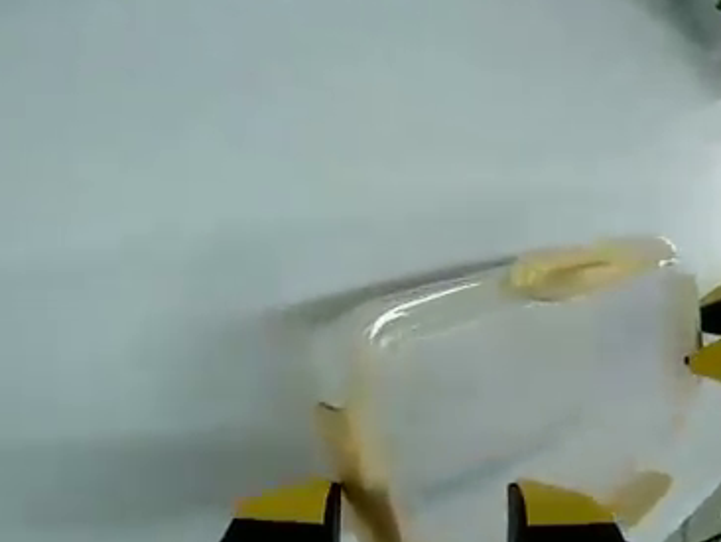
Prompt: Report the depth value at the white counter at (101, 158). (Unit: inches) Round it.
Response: I'd say 6 inches.

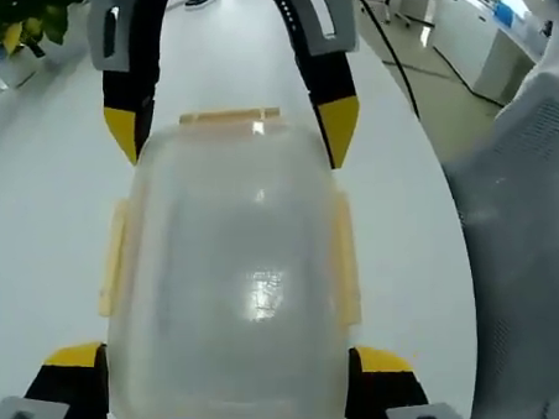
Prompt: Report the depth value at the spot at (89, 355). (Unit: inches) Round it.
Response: I'd say 3 inches.

